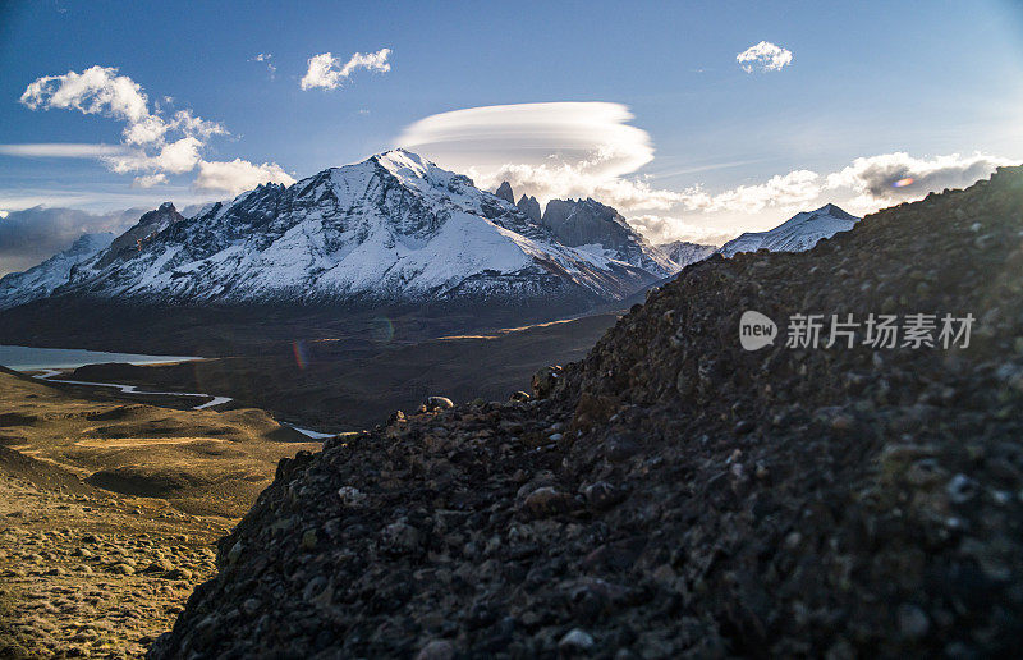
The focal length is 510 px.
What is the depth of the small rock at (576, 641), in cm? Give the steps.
Endpoints: (559, 641), (595, 642)
Actual size: about 25.5 cm
Size in the image = sqrt((595 - 559)^2 + (642 - 641)^2) = 36 px
Distance = focal length * actual size / size in the image = 510 * 25.5 / 36 = 361.2 cm
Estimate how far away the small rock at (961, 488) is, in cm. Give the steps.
Endpoints: (949, 499), (972, 478)
Actual size: about 18.7 cm
Size in the image = sqrt((972 - 949)^2 + (499 - 478)^2) = 31 px
Distance = focal length * actual size / size in the image = 510 * 18.7 / 31 = 307.6 cm
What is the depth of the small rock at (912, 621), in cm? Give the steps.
Endpoints: (912, 605), (912, 639)
Actual size: about 18.3 cm
Size in the image = 639 - 605 = 34 px
Distance = focal length * actual size / size in the image = 510 * 18.3 / 34 = 274.5 cm
